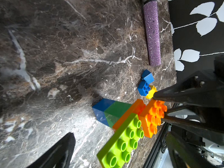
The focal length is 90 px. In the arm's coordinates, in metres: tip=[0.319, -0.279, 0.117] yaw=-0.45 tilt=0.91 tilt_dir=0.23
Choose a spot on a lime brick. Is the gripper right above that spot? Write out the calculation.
Lime brick: at (122, 143)
Going straight down, the gripper lands at: (78, 115)
Offset right in the picture ≈ 0.007 m
Offset up in the picture ≈ -0.010 m
Picture right, in the arm's axes = (cos(yaw), sin(yaw)) = (cos(-0.45), sin(-0.45)) = (0.900, -0.435)
Picture up, in the arm's axes = (-sin(yaw), cos(yaw)) = (0.435, 0.900)
Move = offset right × picture right + offset up × picture up = 0.007 × (0.900, -0.435) + (-0.010) × (0.435, 0.900) = (0.002, -0.012) m
Target = tip + move = (0.319, -0.279) + (0.002, -0.012) = (0.321, -0.291) m
Length of the move = √(0.002² + (-0.012)²) = 0.012 m
Lined up (within 0.02 m)? 0.012 < 0.02, so yes
